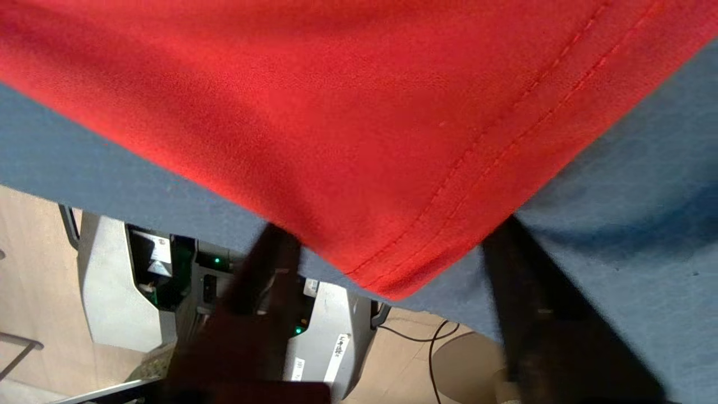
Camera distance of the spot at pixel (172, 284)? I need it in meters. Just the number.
0.698

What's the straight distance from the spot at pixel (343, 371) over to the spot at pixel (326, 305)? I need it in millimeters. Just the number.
160

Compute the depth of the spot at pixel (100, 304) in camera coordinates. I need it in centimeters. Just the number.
69.7

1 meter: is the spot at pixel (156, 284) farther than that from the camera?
No

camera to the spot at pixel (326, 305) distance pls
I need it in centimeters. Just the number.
61.3

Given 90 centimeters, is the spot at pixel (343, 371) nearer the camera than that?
Yes

